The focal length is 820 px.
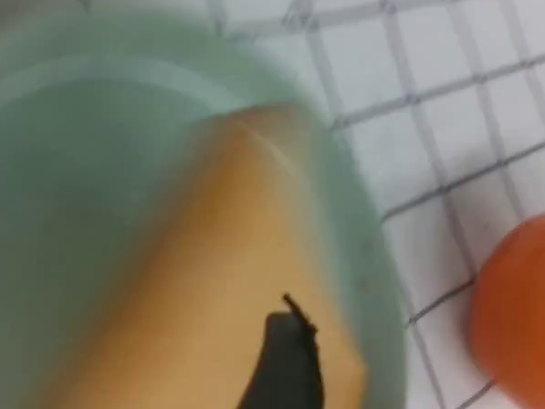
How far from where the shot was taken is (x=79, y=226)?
23.9 cm

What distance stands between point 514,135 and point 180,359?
264 millimetres

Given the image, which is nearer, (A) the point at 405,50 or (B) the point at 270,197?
(B) the point at 270,197

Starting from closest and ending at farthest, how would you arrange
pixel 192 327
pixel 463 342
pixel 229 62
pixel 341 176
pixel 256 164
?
pixel 192 327, pixel 256 164, pixel 229 62, pixel 341 176, pixel 463 342

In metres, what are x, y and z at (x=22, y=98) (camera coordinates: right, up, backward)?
(-0.071, 0.030, -0.230)

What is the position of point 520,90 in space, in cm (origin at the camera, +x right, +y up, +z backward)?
(12.2, 5.6, -41.2)

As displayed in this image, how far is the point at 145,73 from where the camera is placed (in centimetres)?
25.8

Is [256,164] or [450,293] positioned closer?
[256,164]

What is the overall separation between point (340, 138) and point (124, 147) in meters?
0.100

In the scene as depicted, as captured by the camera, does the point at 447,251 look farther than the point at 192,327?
Yes

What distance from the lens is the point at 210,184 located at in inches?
8.03

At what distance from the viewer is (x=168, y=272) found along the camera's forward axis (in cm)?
19.0

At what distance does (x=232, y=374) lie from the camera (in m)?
0.198

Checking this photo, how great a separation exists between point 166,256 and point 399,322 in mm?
130

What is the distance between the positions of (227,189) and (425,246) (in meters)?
0.159

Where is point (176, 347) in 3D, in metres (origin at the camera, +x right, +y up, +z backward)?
(-0.021, -0.032, -0.184)

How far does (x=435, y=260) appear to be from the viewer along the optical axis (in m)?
0.345

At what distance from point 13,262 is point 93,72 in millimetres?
62

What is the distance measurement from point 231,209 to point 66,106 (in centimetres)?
7.2

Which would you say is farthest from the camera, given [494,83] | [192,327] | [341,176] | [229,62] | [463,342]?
[494,83]

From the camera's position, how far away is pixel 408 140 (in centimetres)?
34.9

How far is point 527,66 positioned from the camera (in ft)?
1.381

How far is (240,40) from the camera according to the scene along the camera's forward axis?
0.297 metres
